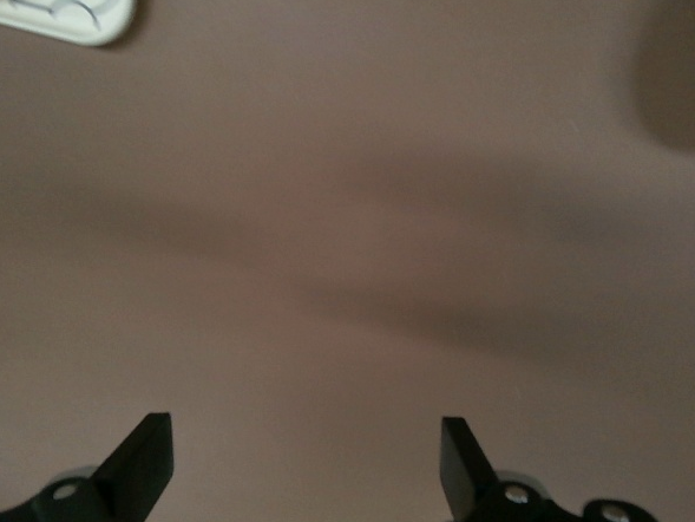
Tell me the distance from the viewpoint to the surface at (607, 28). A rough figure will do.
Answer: 271 mm.
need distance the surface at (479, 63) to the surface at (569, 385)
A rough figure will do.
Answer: 254 mm.
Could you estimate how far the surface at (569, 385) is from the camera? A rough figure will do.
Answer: 364 mm.
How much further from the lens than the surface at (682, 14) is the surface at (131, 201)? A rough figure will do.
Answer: 70 mm.
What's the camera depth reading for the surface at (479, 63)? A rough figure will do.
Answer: 284 mm.
